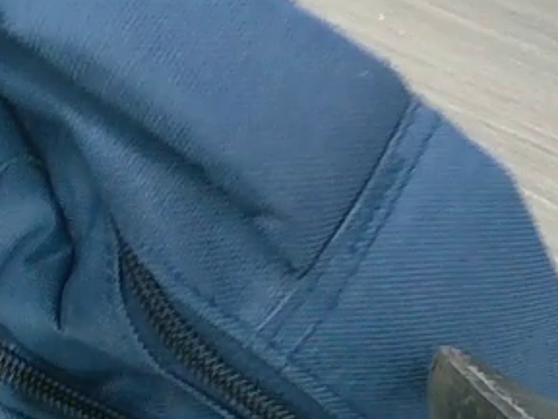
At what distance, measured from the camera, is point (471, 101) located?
687 millimetres

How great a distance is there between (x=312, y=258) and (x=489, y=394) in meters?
0.040

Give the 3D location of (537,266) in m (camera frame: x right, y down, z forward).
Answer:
(0.048, 0.011, 0.159)

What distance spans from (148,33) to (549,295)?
0.288 ft

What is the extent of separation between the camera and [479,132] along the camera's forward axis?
67.4 centimetres

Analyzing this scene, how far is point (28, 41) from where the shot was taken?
5.53 inches

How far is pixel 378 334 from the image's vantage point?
0.483 feet

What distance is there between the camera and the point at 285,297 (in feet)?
0.472

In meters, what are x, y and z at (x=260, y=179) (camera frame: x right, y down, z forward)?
(-0.003, -0.005, 0.142)

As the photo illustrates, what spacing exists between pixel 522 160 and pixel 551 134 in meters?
0.034

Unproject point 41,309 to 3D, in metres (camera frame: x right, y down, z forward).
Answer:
(-0.050, 0.021, 0.172)

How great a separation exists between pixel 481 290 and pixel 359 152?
0.111ft

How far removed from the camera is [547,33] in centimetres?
72.2

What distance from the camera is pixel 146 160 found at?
0.474ft

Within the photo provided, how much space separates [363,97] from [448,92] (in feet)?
1.831

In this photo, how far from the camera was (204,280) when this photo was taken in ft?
0.471

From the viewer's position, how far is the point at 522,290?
15.8 cm

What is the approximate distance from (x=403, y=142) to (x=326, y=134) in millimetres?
15
